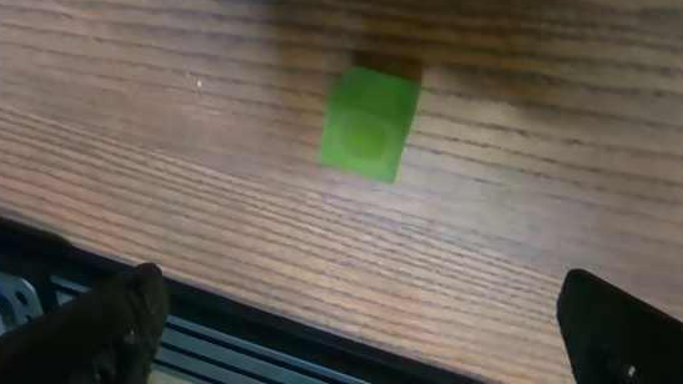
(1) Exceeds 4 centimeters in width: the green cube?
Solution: No.
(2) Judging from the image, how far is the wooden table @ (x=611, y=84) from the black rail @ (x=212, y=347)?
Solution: 23.0 centimeters.
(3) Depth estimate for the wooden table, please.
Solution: 12.6 centimeters.
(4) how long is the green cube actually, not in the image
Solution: 3.5 centimeters.
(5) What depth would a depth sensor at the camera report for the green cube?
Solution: 12.2 centimeters.
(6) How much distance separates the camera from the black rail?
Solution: 22.9 centimeters.
